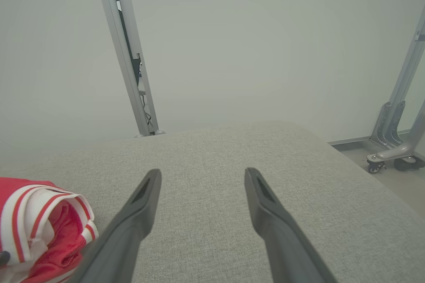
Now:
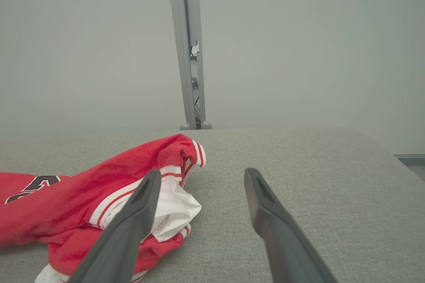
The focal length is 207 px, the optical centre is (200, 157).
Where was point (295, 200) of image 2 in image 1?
[227, 183]
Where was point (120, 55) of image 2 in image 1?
[62, 72]
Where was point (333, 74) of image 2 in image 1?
[267, 75]
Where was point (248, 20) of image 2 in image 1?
[183, 32]
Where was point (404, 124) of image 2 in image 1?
[336, 113]
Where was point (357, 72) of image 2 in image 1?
[288, 71]
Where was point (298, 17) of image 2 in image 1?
[228, 26]
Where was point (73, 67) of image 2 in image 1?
[12, 89]
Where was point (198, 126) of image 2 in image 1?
[152, 134]
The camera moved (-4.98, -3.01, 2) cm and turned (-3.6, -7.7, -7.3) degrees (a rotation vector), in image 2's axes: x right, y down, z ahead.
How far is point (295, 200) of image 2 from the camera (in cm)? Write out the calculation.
Same point in image 1: (227, 183)
Lens distortion: small
Without the rotation = (227, 183) rotated by (3.6, 7.7, 7.3) degrees = (253, 175)
Parallax in x = 253 - 295 = -42 px
Pixels from centre = 253 - 200 = 53 px
Depth = (focal length * move right - pixels from centre * move ahead) / parallax = (207 * (-4.98) - 53 * 2) / (-42) = (-1030.86 - 106) / (-42) = -1136.86 / (-42) = 27.1 cm
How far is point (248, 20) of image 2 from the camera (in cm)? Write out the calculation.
Same point in image 1: (183, 32)
Lens distortion: small
Without the rotation = (183, 32) rotated by (3.6, 7.7, 7.3) degrees = (228, 14)
Parallax in x = 228 - 248 = -20 px
Pixels from centre = 228 - 200 = 28 px
Depth = (focal length * move right - pixels from centre * move ahead) / parallax = (207 * (-4.98) - 28 * 2) / (-20) = (-1030.86 - 56) / (-20) = -1086.86 / (-20) = 54.3 cm
